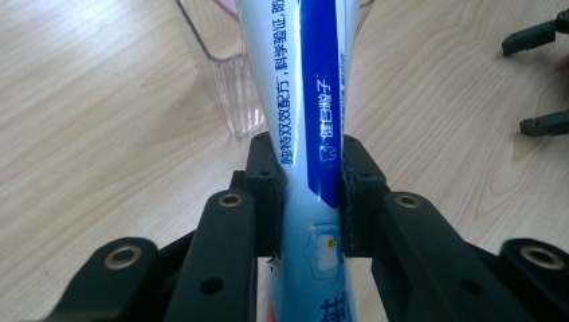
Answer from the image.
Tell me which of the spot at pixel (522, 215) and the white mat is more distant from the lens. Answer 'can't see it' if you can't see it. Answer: can't see it
Where in the image can you see a blue-and-white toothpaste tube? Answer 'can't see it' if you can't see it. Answer: (312, 121)
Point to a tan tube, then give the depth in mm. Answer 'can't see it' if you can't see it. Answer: can't see it
